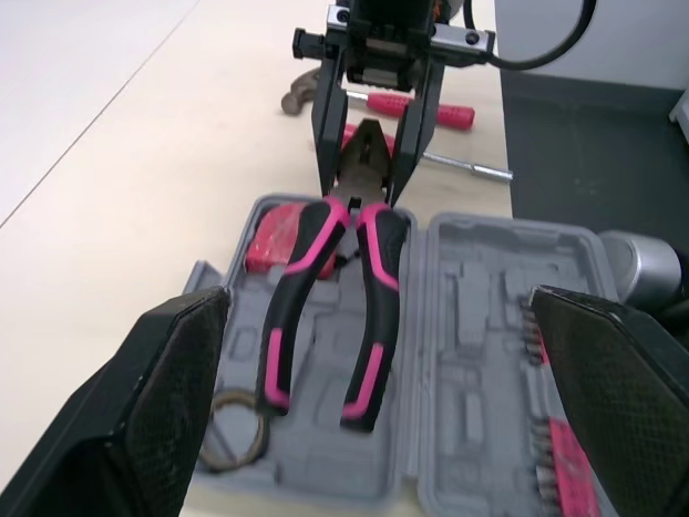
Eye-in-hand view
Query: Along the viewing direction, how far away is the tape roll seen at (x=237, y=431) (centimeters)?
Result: 23.4 centimeters
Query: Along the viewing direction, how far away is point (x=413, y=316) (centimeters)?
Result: 26.3 centimeters
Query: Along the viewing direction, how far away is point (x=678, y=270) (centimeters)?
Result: 36.4 centimeters
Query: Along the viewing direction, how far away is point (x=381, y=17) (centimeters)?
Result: 18.8 centimeters
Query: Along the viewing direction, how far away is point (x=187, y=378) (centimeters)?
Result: 7.3 centimeters
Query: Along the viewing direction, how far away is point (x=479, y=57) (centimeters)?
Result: 19.2 centimeters
